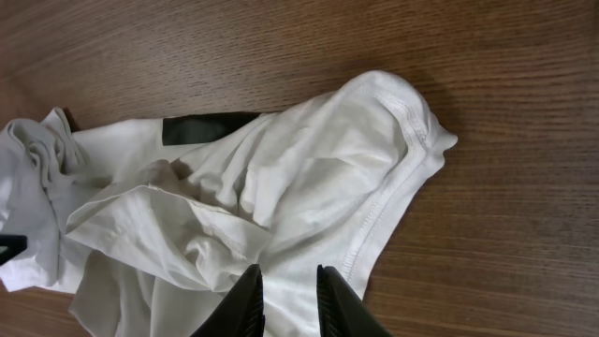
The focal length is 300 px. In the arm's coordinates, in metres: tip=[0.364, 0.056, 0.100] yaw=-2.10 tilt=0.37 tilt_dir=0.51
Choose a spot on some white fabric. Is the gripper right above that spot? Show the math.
White fabric: pixel (284, 197)
Where the gripper would land: (347, 190)
Offset right in the image ≈ -0.040 m
Offset up in the image ≈ -0.008 m
Image right, in the arm's axes = (cos(yaw), sin(yaw)) = (cos(-2.10), sin(-2.10)) = (-0.505, -0.863)
Image up, in the arm's axes = (-sin(yaw), cos(yaw)) = (0.863, -0.505)
Move = offset right × image right + offset up × image up = -0.040 × (-0.505, -0.863) + (-0.008) × (0.863, -0.505) = (0.013, 0.039) m
New position = tip + move = (0.364, 0.056) + (0.013, 0.039) = (0.377, 0.095) m
Distance to move = √(0.013² + 0.039²) = 0.041 m
Lined up (within 0.02 m)? 0.041 ≥ 0.02, so no
